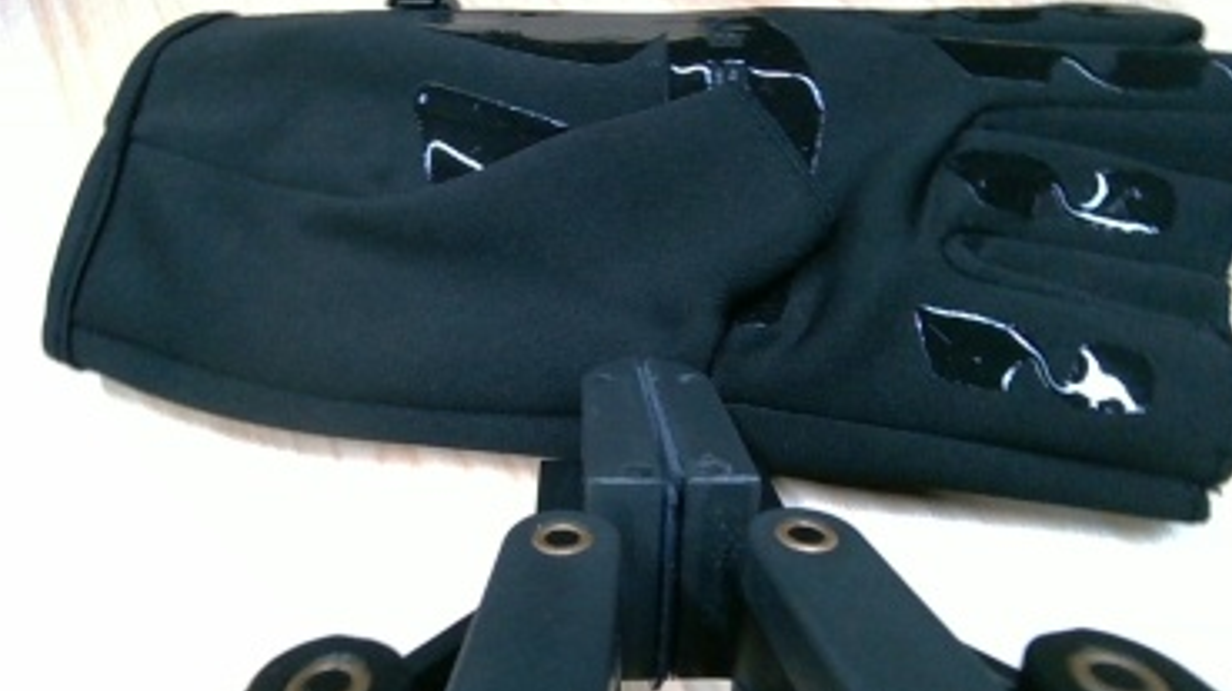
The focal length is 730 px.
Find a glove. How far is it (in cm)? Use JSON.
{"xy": [896, 215], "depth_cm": 10.9}
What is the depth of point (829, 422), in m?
0.101
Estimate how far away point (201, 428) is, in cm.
11.1
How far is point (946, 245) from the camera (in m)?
0.108
